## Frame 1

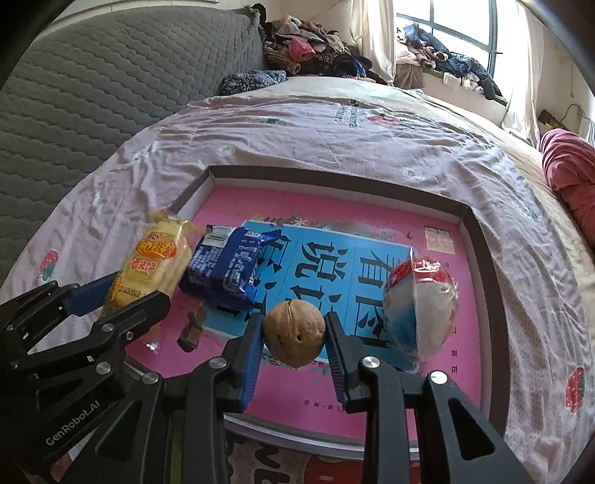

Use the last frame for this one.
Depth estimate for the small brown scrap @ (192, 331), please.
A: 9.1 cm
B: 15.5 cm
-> B
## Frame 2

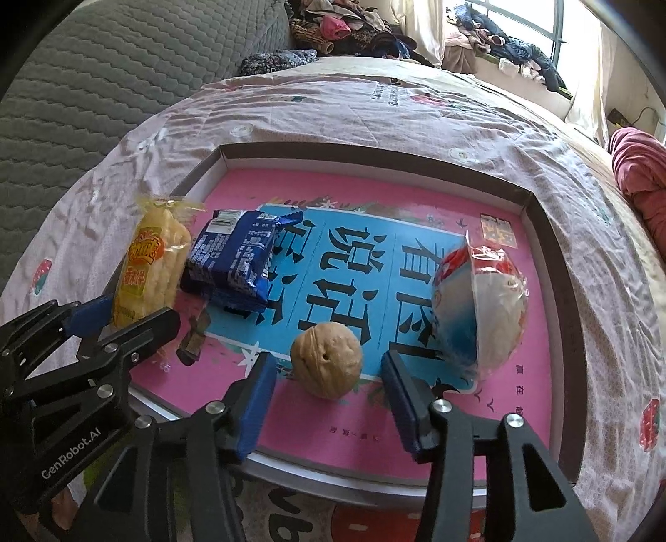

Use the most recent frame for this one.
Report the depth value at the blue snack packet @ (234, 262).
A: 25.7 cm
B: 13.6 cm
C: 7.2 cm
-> B
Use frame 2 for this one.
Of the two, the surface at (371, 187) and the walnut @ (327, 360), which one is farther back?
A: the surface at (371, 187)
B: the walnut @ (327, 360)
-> A
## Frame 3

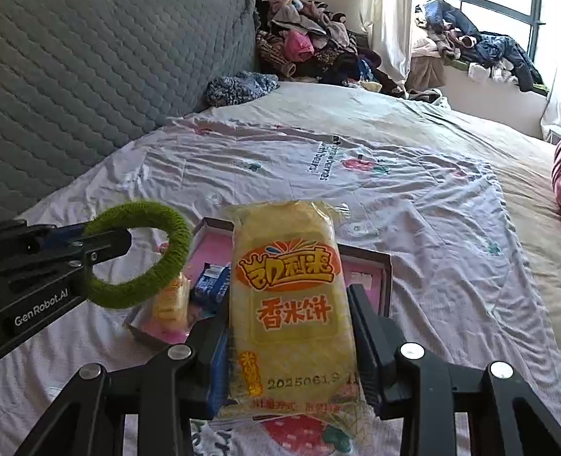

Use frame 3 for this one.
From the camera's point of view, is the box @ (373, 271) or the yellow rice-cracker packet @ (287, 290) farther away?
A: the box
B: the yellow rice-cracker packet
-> A
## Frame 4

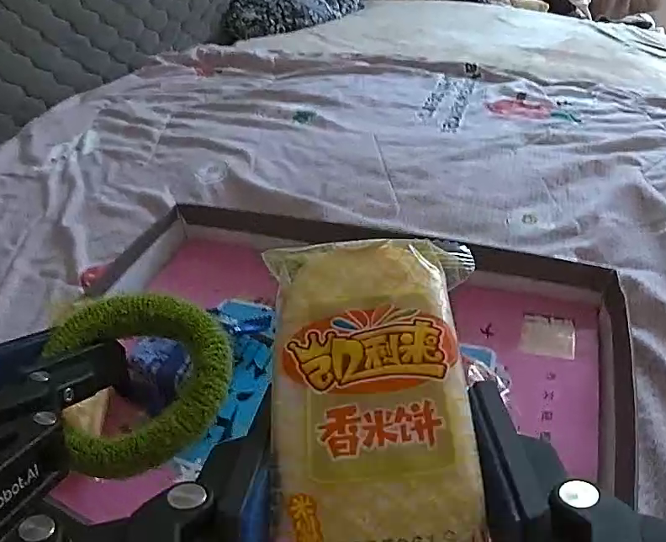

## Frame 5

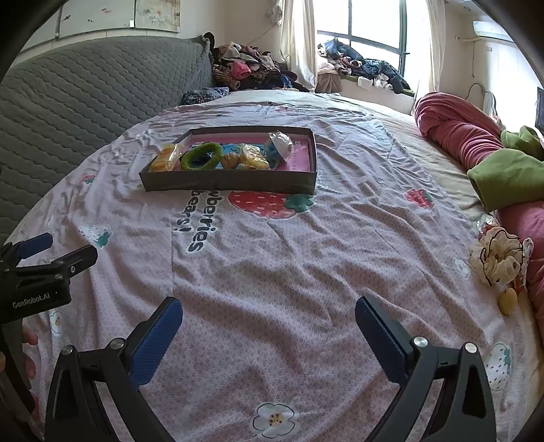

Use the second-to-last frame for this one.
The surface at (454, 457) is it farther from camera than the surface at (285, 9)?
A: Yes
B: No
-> B
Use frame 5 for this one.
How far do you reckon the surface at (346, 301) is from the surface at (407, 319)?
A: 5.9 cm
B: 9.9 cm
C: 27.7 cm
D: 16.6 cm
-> A
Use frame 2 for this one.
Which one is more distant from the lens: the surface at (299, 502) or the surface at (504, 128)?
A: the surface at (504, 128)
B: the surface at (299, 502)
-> A
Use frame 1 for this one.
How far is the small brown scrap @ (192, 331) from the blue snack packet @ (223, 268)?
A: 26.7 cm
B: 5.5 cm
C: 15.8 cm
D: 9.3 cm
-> B
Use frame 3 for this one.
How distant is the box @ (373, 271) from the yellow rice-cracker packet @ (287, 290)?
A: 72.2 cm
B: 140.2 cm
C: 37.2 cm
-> C
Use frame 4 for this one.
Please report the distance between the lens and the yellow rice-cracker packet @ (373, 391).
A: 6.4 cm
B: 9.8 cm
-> B
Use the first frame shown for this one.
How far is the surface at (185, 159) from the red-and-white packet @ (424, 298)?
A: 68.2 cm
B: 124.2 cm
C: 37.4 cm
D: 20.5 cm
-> C
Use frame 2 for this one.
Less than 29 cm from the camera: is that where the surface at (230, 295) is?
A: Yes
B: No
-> A
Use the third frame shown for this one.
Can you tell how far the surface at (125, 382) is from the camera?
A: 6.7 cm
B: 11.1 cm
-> A
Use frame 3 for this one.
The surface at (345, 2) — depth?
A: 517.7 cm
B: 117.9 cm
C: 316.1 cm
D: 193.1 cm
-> D
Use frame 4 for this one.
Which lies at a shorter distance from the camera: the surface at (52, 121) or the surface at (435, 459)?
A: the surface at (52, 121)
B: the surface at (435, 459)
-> B
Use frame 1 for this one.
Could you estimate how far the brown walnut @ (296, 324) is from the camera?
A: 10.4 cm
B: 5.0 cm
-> A
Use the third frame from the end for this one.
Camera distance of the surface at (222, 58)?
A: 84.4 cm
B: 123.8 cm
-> B
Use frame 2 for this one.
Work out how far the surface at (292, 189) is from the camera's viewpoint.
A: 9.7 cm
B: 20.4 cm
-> B
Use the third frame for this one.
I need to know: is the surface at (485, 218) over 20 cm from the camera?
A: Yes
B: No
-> A
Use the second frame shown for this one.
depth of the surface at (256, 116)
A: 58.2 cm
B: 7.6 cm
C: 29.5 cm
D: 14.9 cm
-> C
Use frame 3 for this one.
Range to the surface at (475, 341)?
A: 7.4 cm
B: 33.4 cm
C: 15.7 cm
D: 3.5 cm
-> B
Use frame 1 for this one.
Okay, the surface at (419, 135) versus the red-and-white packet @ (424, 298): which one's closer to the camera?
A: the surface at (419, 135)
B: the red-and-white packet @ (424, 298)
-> B
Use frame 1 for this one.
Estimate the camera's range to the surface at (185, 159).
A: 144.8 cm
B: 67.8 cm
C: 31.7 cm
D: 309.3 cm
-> C
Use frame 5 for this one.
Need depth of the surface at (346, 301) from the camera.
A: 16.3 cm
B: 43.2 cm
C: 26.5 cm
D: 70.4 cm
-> A
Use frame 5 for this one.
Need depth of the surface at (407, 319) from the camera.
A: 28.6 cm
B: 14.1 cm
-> B
